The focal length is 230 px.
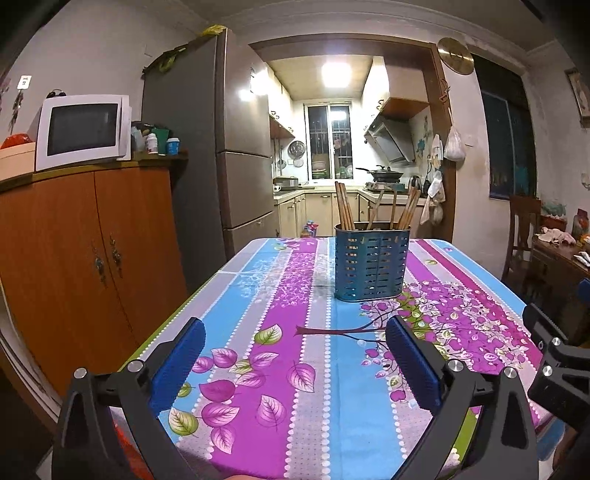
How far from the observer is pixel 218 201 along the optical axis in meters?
0.971

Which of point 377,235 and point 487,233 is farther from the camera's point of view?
point 487,233

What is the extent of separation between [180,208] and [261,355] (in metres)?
0.961

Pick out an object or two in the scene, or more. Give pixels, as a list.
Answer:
- orange cabinet (85, 251)

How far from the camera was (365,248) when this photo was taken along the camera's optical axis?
15.45 inches

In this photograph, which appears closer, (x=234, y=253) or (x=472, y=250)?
(x=234, y=253)

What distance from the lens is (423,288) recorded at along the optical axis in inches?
17.66

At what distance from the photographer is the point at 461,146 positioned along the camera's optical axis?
1163 mm

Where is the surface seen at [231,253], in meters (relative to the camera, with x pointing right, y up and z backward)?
(-0.291, -0.009, -1.036)

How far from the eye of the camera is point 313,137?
3.502m

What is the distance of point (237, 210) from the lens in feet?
3.383

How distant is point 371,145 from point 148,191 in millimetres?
3394

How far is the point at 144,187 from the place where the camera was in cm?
74.0

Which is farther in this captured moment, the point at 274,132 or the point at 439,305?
the point at 274,132

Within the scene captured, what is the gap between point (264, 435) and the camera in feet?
0.592

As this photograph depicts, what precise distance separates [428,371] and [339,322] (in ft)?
1.036

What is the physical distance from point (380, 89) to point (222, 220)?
193.0 cm

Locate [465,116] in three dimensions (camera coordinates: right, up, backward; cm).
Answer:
(128.8, 101.5, -110.2)
